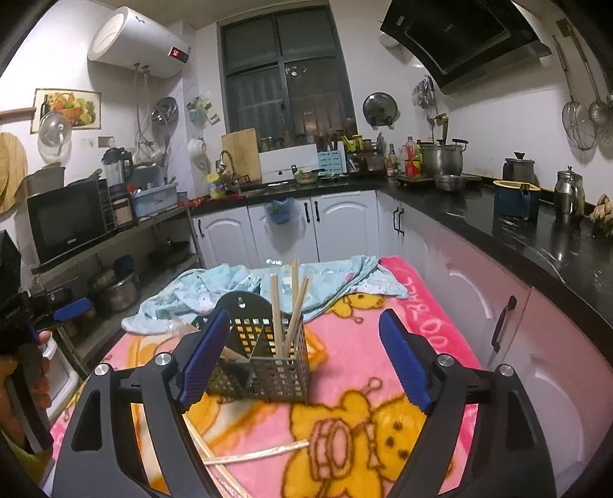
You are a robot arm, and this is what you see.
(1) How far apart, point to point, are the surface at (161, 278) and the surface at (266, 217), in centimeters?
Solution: 76.5 centimeters
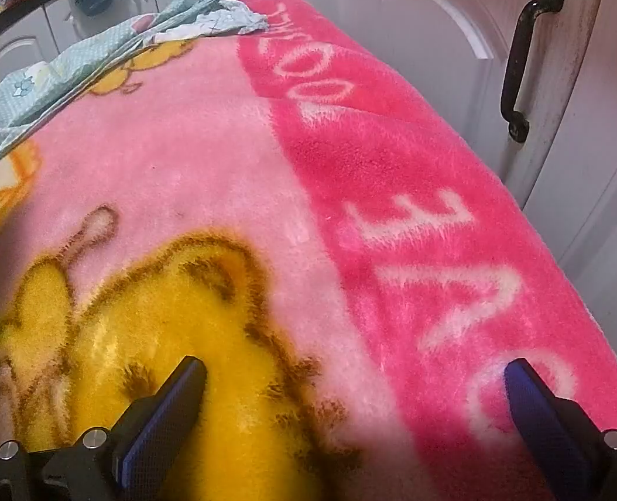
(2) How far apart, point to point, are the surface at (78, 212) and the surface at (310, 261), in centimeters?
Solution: 13.2 centimeters
